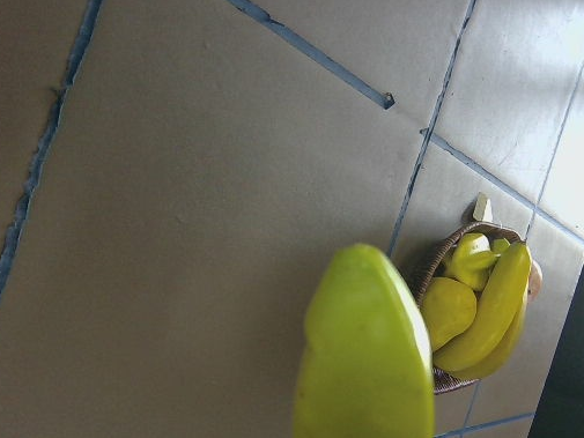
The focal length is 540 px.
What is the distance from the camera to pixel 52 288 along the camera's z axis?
1.126 feet

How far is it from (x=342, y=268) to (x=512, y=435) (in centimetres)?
112.3

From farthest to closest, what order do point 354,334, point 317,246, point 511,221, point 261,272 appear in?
point 511,221, point 317,246, point 261,272, point 354,334

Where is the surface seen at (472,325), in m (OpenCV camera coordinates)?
(0.209, 0.123, 0.618)

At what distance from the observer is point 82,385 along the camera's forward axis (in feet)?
1.230

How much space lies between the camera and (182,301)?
1.367 feet

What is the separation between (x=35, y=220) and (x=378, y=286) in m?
0.256

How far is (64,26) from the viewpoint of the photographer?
308 mm

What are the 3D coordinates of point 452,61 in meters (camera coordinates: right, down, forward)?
(0.184, -0.180, 0.604)

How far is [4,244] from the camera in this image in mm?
316

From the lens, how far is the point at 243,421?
1.645 feet

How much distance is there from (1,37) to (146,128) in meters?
0.098

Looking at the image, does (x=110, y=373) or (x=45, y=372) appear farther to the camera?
(x=110, y=373)

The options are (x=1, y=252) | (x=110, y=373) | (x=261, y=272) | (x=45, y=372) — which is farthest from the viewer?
(x=261, y=272)

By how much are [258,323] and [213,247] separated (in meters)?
0.096

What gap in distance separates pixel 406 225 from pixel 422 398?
20.01 inches

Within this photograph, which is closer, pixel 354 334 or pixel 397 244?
pixel 354 334

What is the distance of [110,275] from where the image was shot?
369mm

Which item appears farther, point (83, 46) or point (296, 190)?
point (296, 190)

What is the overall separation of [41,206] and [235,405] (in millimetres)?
258

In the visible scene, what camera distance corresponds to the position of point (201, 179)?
0.401m

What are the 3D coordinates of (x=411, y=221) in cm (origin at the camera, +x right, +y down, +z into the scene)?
(13.9, 0.3, 62.4)

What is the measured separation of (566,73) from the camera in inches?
33.69
